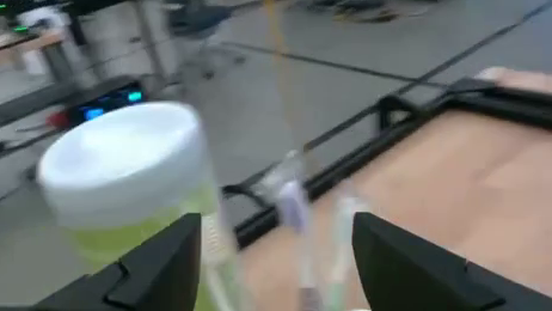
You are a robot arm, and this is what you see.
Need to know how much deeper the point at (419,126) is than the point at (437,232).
0.176 metres.
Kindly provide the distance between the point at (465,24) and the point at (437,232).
3.664 metres.
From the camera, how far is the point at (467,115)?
0.606 metres.
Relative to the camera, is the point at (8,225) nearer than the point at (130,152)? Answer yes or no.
No.
